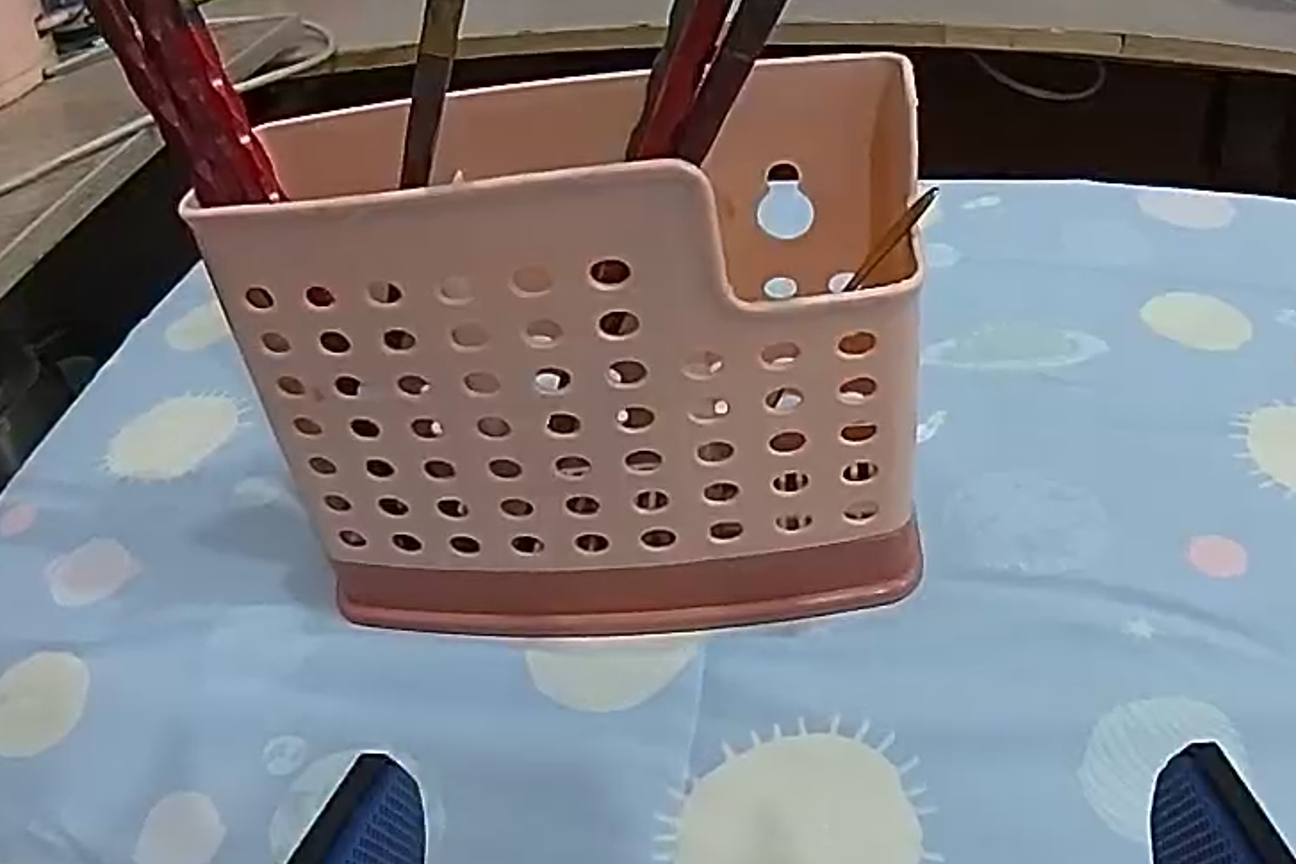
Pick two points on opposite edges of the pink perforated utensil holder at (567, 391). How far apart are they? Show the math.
True size ≈ 15.9 cm
Edge pixels: (541, 83), (593, 632)
Size in pixels = √((593 − 541)² + (632 − 83)²) = 551 px
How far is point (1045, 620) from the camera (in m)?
0.315
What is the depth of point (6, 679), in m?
0.309
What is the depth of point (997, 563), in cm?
33.3
